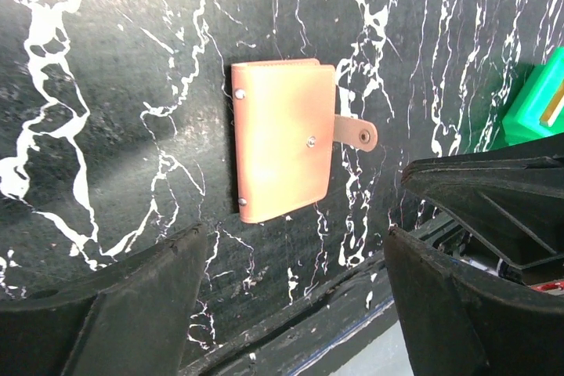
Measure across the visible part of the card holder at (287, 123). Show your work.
Physical span ≈ 10.4 cm
Edge pixels: (301, 59), (310, 202)
Span in pixels = √((310 − 301)² + (202 − 59)²) = 143 px
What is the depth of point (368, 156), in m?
0.319
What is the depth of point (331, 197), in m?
0.307
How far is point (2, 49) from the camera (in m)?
0.142
